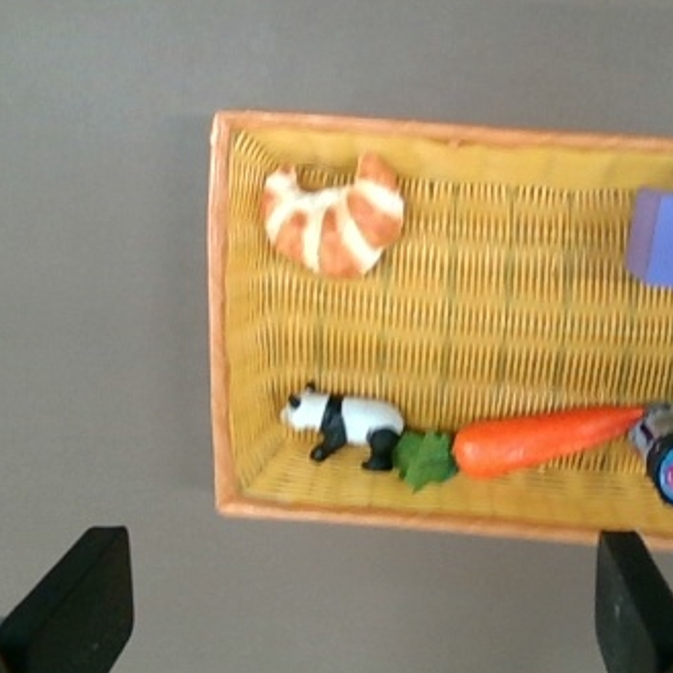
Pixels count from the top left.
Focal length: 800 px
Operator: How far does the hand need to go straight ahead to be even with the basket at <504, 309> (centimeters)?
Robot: 43.6 centimeters.
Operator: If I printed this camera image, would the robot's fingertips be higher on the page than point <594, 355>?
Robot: No.
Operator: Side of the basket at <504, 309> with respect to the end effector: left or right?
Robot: Right.
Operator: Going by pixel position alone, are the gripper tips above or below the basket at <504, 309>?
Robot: Below.
